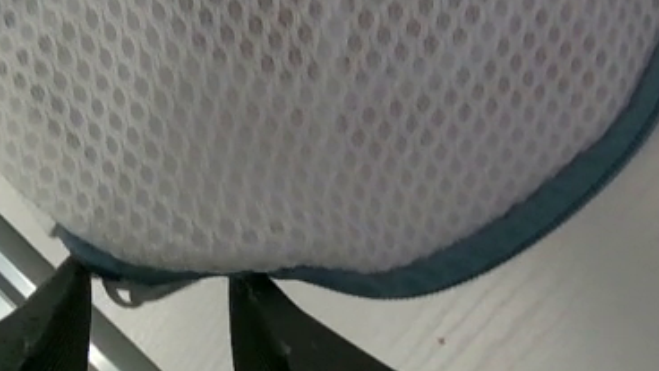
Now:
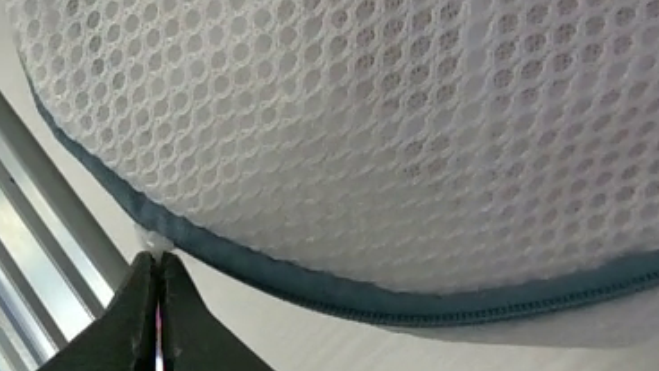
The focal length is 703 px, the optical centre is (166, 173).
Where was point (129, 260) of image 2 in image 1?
[52, 261]
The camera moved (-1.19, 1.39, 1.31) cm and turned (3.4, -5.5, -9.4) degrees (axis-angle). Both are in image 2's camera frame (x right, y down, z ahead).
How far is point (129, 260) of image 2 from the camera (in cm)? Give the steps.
Same point in image 1: (52, 261)
Lens distortion: small
Without the rotation = (52, 261) rotated by (-3.4, 5.5, 9.4) degrees = (103, 288)
Disparity in y = 288 − 260 = 28 px
Pixels from centre = 288 − 173 = 115 px
Depth = (focal length × move down − pixels from centre × move ahead) ÷ disparity = (703 × 1.39 − 115 × 1.31) ÷ 28 = (977.17 − 150.65) ÷ 28 = 826.52 ÷ 28 = 29.5 cm
